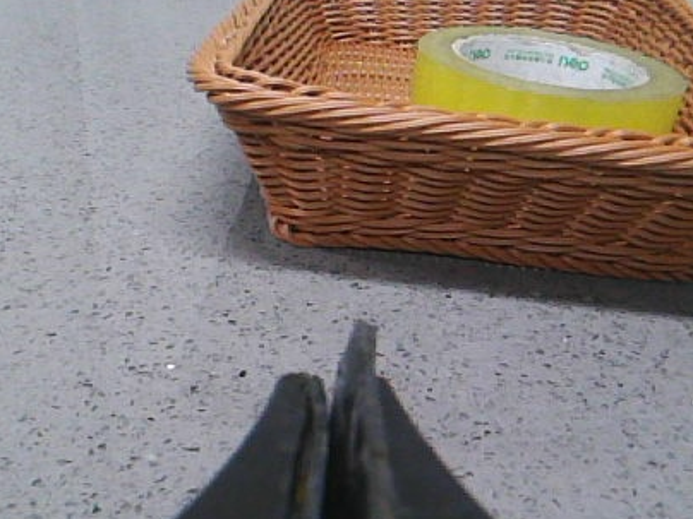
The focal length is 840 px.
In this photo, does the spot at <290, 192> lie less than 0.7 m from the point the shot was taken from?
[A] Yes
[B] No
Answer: A
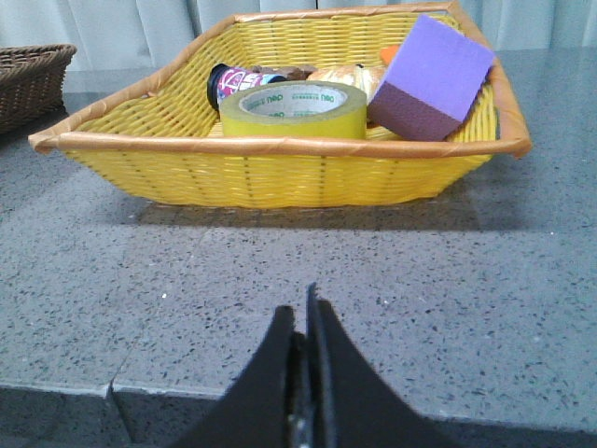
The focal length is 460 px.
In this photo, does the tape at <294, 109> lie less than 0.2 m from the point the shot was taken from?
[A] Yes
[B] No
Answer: B
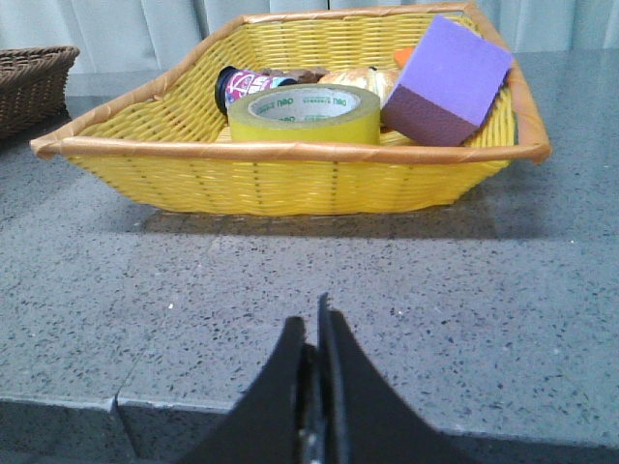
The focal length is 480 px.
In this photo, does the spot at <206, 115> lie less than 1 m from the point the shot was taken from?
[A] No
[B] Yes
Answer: B
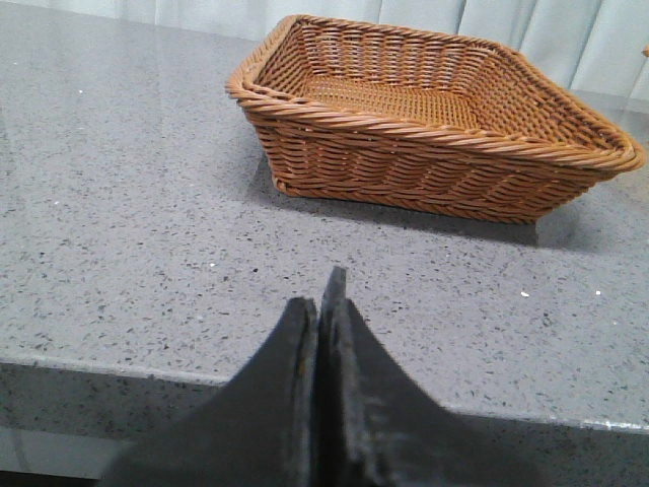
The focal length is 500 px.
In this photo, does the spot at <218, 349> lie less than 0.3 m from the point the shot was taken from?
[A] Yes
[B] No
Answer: A
